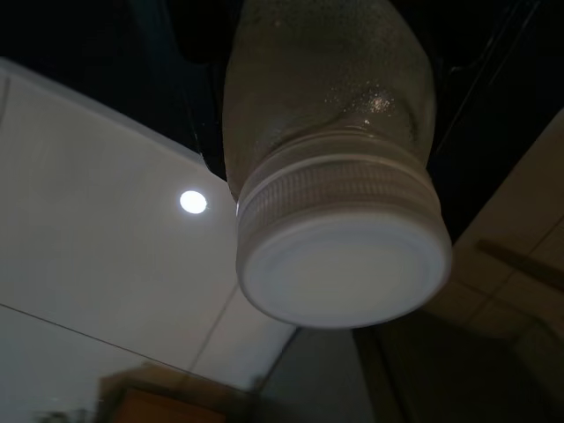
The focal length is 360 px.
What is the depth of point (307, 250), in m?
0.062
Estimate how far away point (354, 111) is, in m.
0.063
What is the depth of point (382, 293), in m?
0.073
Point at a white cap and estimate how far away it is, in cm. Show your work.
Location: (345, 242)
Endpoints: (239, 230), (445, 230)
Span in the image = 445 - 239 = 206 px
Real span ≈ 3.7 cm
Depth = focal length × real span / span in the image = 360 × 3.7 / 206 = 6.5 cm
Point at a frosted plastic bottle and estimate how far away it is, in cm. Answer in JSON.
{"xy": [330, 103], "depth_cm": 6.3}
